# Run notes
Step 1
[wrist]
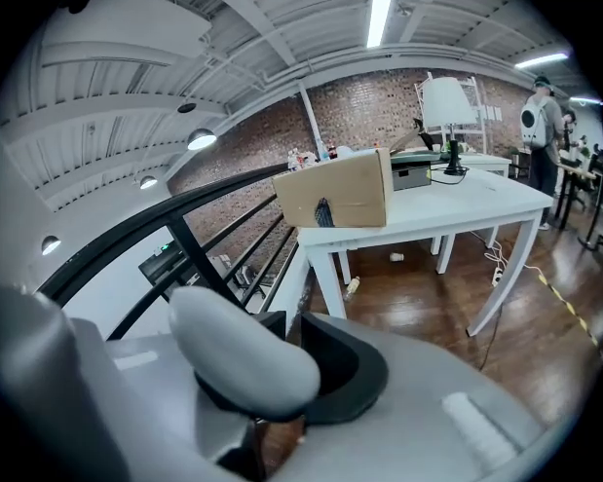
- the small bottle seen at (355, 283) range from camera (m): 1.037
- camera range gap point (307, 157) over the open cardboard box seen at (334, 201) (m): 0.813
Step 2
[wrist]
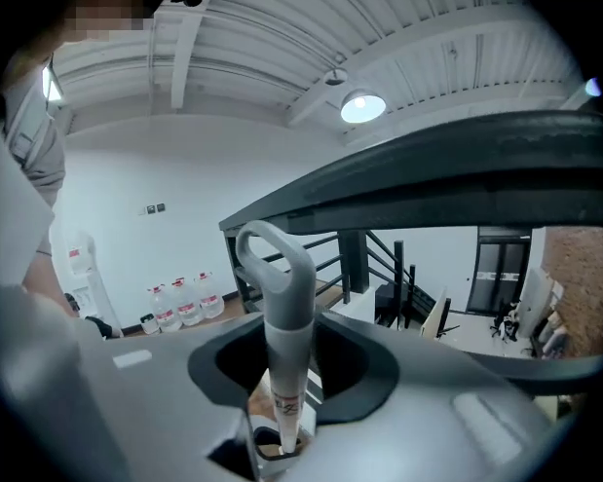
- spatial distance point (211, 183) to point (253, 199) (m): 0.607
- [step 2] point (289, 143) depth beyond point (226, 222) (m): 1.812
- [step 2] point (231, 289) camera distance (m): 1.806
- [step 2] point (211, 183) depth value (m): 1.623
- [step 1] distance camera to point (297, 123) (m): 2.495
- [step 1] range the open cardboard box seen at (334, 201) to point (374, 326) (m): 0.844
